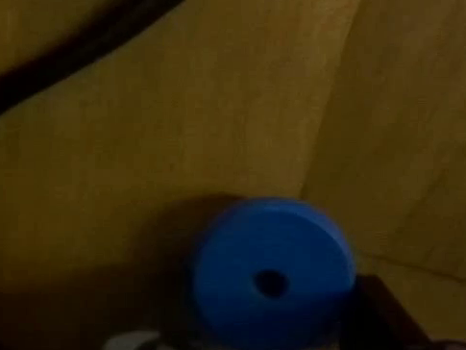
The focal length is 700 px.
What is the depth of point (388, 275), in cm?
17.3
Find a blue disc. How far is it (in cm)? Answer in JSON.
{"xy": [271, 260], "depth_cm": 16.0}
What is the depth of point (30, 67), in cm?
17.6
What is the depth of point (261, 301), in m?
0.163
